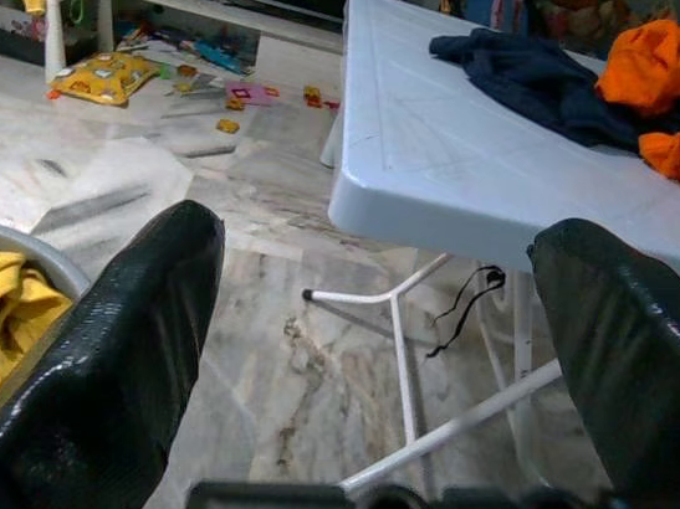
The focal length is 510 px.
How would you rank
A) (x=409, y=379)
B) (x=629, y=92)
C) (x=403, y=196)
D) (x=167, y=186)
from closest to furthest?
(x=403, y=196)
(x=629, y=92)
(x=409, y=379)
(x=167, y=186)

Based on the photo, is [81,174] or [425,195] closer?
[425,195]

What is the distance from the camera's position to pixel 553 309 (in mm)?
95

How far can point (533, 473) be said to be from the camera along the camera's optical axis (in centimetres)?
96.4

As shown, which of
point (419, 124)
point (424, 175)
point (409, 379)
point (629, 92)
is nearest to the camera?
point (424, 175)

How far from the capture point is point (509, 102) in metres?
0.605

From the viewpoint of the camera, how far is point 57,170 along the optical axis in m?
1.364

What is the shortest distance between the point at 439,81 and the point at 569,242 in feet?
1.929

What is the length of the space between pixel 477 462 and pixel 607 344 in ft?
3.463

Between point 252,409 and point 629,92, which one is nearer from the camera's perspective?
point 629,92

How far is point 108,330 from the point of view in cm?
6.2

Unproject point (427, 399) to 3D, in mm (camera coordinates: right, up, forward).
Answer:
(193, -323, 1136)

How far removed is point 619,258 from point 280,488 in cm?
6.1

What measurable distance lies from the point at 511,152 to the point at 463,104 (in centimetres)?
11.2

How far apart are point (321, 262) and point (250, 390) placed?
0.450 metres

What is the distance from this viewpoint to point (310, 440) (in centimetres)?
98.4

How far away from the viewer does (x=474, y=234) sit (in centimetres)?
36.8

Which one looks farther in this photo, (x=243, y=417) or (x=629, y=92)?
(x=243, y=417)

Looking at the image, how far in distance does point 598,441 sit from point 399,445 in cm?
101.2

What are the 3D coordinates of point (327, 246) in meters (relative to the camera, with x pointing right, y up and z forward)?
(-0.037, 0.023, 1.436)

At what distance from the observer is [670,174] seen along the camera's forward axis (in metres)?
0.540

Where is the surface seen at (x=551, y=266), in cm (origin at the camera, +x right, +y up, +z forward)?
(4.1, -0.2, 9.7)

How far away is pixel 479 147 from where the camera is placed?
0.476 metres
